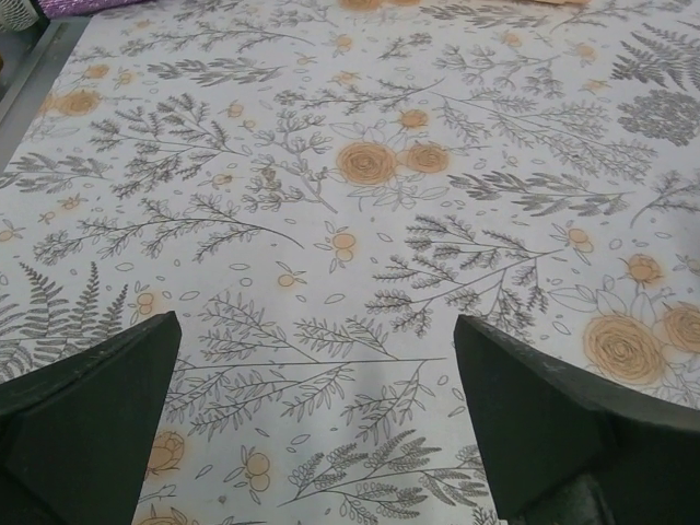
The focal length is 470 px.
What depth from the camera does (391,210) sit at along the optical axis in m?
0.292

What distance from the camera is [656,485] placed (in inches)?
2.46

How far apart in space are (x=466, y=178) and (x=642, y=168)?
11.7cm

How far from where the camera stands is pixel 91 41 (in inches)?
15.14

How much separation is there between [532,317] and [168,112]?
11.04 inches

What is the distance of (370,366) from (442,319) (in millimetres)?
47

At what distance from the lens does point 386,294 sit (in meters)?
0.259

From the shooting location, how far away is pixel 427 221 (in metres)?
0.289

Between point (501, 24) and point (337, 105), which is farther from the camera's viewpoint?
point (501, 24)

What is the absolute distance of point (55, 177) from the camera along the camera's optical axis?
29.9 cm

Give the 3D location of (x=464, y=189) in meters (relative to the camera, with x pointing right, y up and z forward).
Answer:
(0.072, 0.046, 0.304)

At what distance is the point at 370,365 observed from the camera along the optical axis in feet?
0.777

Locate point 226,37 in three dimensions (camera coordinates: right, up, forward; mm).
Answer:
(-104, 189, 390)

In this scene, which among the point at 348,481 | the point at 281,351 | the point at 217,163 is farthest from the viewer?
the point at 217,163

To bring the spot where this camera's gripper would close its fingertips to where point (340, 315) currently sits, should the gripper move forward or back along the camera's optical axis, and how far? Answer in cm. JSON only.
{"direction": "forward", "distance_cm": 10.3}

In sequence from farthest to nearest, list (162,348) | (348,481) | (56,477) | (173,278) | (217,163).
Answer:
1. (217,163)
2. (173,278)
3. (348,481)
4. (162,348)
5. (56,477)

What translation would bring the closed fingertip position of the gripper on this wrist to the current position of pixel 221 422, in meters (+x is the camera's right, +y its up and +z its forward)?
(-0.049, -0.056, 0.070)

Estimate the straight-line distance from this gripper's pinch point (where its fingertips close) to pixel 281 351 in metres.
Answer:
0.097

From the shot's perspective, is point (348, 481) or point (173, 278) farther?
point (173, 278)

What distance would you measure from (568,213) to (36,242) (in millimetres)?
324

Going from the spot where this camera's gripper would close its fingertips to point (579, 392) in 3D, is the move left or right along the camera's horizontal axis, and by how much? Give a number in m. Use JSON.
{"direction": "right", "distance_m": 0.054}

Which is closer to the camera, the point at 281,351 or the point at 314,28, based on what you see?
the point at 281,351

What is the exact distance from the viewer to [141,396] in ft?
0.382

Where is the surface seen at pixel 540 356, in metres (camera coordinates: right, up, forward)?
(0.044, -0.022, 0.112)

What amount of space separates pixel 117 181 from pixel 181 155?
0.146 ft

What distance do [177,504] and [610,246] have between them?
26.8 cm

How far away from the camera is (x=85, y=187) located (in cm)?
29.5
